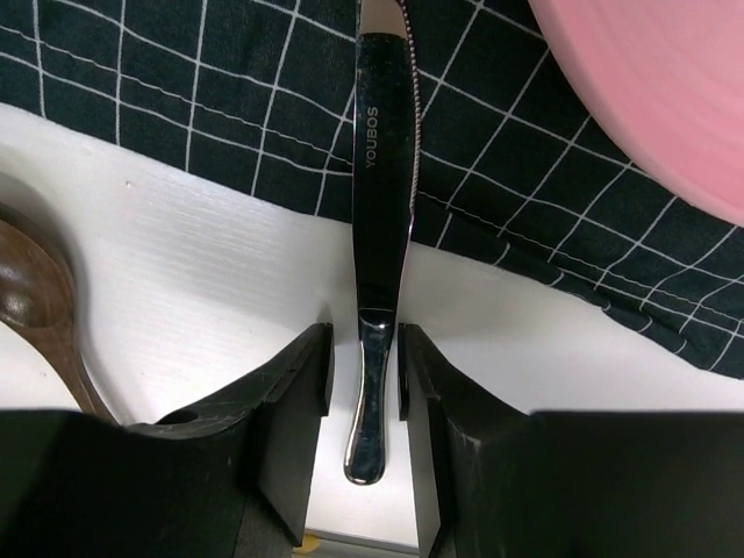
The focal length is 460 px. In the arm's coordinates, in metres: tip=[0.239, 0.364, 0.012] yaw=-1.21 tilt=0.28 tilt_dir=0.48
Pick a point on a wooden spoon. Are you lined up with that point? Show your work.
Wooden spoon: at (37, 285)
Going straight down, the gripper lands at: (364, 334)
Error right in the picture ≈ -0.089 m
Error up in the picture ≈ 0.026 m
Picture right, in the arm's axes = (cos(yaw), sin(yaw)) = (cos(-1.21), sin(-1.21)) = (0.353, -0.936)
Picture up, in the arm's axes = (-sin(yaw), cos(yaw)) = (0.936, 0.353)
Move = error right * picture right + error up * picture up = -0.089 * (0.353, -0.936) + 0.026 * (0.936, 0.353) = (-0.007, 0.092) m
Goal = tip + move = (0.239, 0.364) + (-0.007, 0.092) = (0.232, 0.456) m
Length of the move = sqrt((-0.007)^2 + 0.092^2) = 0.092 m
Lined up (within 0.02 m)? 0.092 >= 0.02, so no
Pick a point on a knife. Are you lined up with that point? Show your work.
Knife: at (386, 99)
Going straight down, the gripper lands at: (364, 334)
Error right in the picture ≈ 0.007 m
Error up in the picture ≈ 0.074 m
Picture right, in the arm's axes = (cos(yaw), sin(yaw)) = (cos(-1.21), sin(-1.21)) = (0.353, -0.936)
Picture up, in the arm's axes = (-sin(yaw), cos(yaw)) = (0.936, 0.353)
Move = error right * picture right + error up * picture up = 0.007 * (0.353, -0.936) + 0.074 * (0.936, 0.353) = (0.072, 0.020) m
Goal = tip + move = (0.239, 0.364) + (0.072, 0.020) = (0.311, 0.384) m
Length of the move = sqrt(0.072^2 + 0.020^2) = 0.075 m
Lined up (within 0.02 m)? 0.075 >= 0.02, so no
